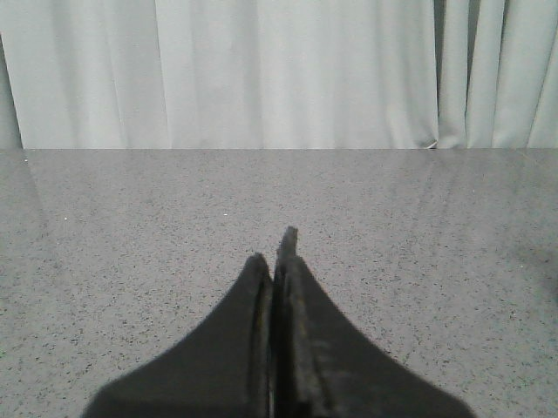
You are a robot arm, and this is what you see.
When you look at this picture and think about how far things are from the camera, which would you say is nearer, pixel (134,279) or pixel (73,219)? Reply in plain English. Between pixel (134,279) and pixel (73,219), the one closer to the camera is pixel (134,279).
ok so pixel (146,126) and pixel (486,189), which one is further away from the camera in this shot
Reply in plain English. Between pixel (146,126) and pixel (486,189), the one lying at greater depth is pixel (146,126).
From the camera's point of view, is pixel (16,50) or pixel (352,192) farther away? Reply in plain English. Of pixel (352,192) and pixel (16,50), the one with the larger depth is pixel (16,50).
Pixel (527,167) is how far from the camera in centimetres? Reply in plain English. The distance between the lens and pixel (527,167) is 75.5 cm.
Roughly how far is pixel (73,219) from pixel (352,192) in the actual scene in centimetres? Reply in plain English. The distance separating pixel (73,219) and pixel (352,192) is roughly 40.4 cm.
